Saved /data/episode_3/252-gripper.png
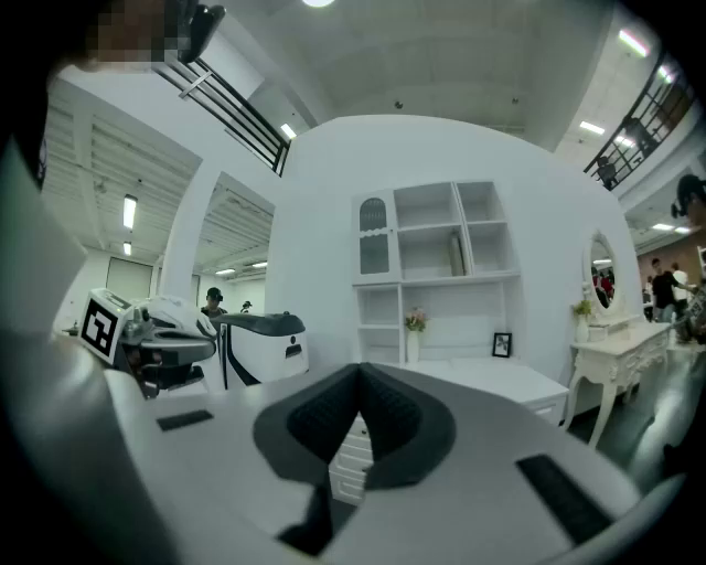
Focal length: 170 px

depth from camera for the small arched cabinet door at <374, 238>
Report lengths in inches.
40.2 in from the camera.

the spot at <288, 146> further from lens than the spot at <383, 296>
yes

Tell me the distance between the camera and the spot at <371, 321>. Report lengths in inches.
Roughly 46.7 in.

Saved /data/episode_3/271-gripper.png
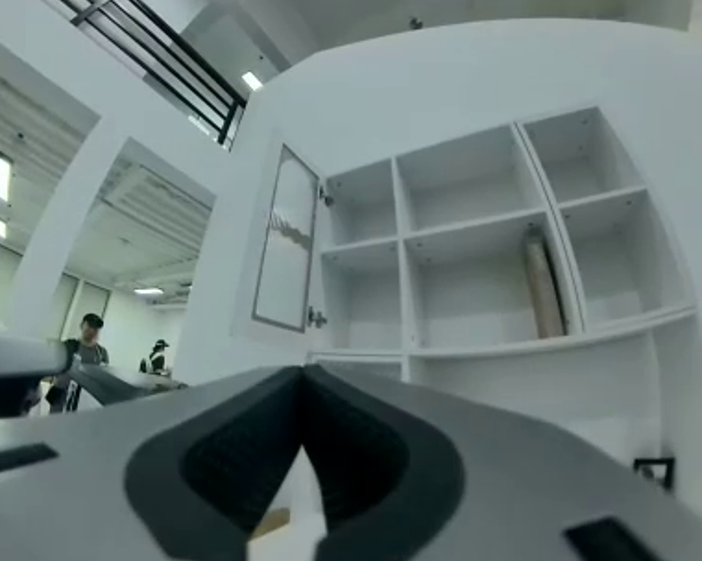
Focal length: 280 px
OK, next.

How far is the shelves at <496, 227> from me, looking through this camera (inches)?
Estimated at 28.9 in.

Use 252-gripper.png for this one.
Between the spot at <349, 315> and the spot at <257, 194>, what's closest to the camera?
That's the spot at <349, 315>.

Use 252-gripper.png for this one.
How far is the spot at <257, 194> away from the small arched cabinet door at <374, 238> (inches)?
I'd say 60.7 in.

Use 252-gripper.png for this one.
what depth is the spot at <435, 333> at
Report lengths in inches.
40.7 in.

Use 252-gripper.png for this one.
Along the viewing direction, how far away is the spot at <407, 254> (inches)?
It's roughly 46.6 in from the lens.

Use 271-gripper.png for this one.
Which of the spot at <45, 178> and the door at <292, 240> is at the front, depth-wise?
The door at <292, 240> is in front.

